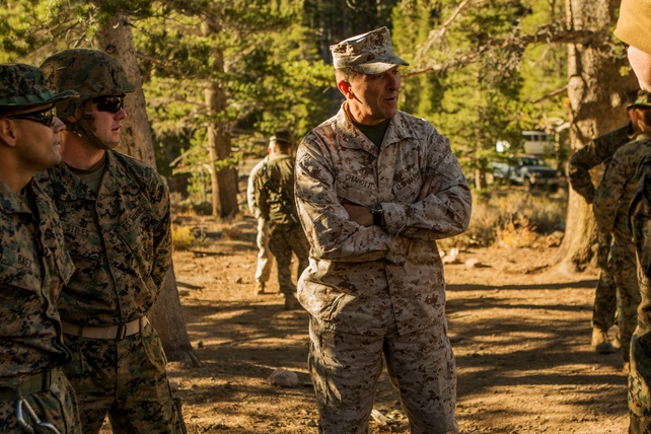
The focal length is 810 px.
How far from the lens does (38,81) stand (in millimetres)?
2896

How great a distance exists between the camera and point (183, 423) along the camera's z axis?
12.1 ft

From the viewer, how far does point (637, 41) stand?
234 cm

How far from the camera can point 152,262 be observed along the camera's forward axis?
3822 millimetres

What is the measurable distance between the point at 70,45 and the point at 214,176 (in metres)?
12.6

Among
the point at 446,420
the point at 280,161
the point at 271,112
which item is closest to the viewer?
the point at 446,420

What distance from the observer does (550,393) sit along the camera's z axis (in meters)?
6.51

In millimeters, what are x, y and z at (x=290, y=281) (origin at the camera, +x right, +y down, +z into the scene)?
(-457, 852, 10710)

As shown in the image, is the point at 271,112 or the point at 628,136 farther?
the point at 271,112

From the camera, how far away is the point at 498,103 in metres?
22.0

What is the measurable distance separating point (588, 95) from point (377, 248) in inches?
325

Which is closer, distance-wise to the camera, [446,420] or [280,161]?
[446,420]

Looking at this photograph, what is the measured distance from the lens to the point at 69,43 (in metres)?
8.27

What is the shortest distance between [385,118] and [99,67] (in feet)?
4.28

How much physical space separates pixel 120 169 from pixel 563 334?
6.10 meters

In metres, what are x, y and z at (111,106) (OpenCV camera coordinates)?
(-0.92, -0.47, 3.58)

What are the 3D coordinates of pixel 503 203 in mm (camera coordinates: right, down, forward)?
(4198, -325, 18846)

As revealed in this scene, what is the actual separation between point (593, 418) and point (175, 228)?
12.0 meters

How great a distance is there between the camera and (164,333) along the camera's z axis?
7.26 metres

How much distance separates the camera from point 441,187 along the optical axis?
153 inches

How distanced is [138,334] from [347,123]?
4.54ft

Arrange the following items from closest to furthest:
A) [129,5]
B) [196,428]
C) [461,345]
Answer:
[196,428] → [129,5] → [461,345]

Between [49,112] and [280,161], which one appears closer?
[49,112]
